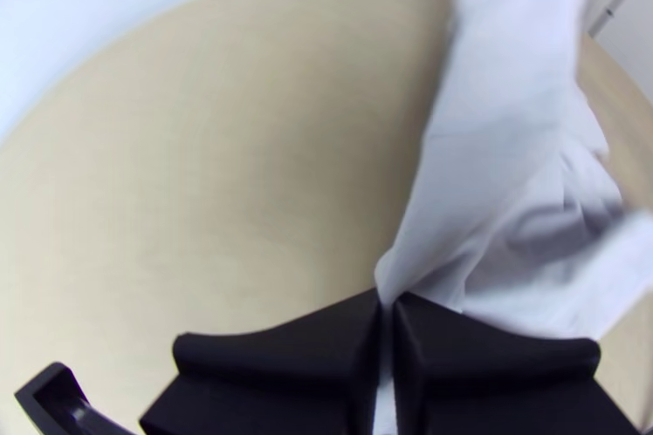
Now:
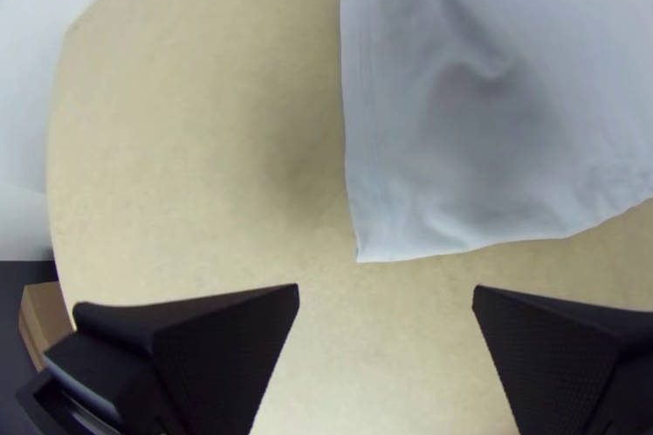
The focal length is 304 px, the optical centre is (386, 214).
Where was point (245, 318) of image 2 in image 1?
on the gripper
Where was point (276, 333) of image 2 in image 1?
on the gripper
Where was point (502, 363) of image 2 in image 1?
on the gripper
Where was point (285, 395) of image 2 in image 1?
out of view
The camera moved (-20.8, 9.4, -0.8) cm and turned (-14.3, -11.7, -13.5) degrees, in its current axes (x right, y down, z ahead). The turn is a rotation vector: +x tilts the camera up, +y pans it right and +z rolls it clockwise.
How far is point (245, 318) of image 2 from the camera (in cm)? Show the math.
In image 1: it moves with the camera, so can't triangulate
Depth by eye ≈ 7.0 cm
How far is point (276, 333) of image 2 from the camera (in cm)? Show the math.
In image 1: it moves with the camera, so can't triangulate
Depth by eye ≈ 8.8 cm
